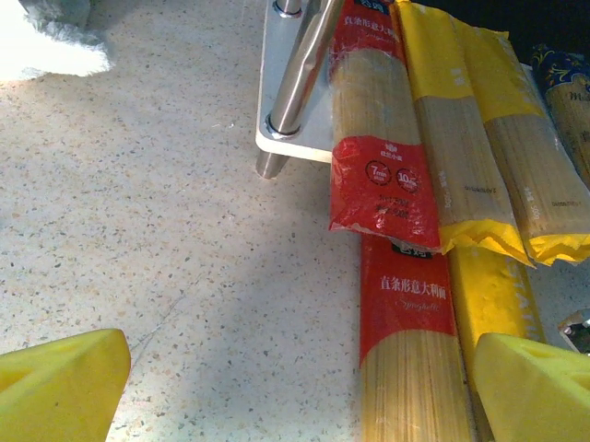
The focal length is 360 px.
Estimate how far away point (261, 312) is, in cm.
28.7
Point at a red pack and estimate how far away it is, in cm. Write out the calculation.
Pixel: (404, 281)
Edges: (361, 298), (451, 298)
Span in the image = 451 - 361 = 90 px
Physical span: about 8.1 cm
Distance from the camera = focal length * physical span / span in the image = 360 * 8.1 / 90 = 32.4 cm
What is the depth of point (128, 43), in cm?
37.5
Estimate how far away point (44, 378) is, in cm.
6.6
